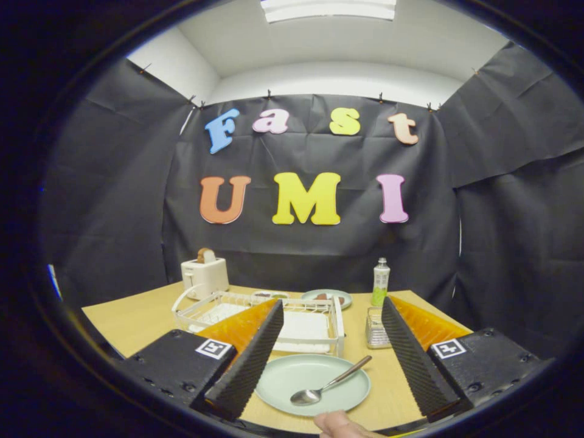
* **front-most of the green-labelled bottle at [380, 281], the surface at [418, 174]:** The green-labelled bottle at [380, 281].
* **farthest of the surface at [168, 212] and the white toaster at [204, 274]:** The surface at [168, 212].
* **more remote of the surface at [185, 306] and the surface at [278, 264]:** The surface at [278, 264].
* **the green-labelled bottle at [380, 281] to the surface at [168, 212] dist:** 120.2 centimeters.
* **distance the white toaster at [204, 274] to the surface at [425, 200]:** 115.0 centimeters.
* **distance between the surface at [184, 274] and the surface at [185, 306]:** 14.0 centimeters.
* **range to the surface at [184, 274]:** 63.2 centimeters.
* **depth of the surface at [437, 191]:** 88.2 centimeters.
